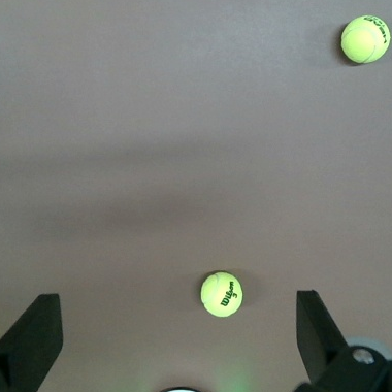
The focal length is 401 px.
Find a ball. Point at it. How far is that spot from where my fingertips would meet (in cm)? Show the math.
Where the fingertips would meet: at (179, 297), depth ≈ 16.4 cm
Ball: at (220, 294), depth ≈ 62.9 cm
Ahead = object depth - fingertip depth = 62.9 - 16.4 = 46.5 cm
Right of the fingertips ≈ 3.4 cm
Down from the fingertips ≈ 16.5 cm
Distance = sqrt(ahead^2 + right^2 + down^2) = sqrt(46.5^2 + 3.4^2 + 16.5^2) = 49.5 cm
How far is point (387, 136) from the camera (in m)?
0.64
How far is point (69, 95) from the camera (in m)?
0.63
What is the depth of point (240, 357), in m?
0.71
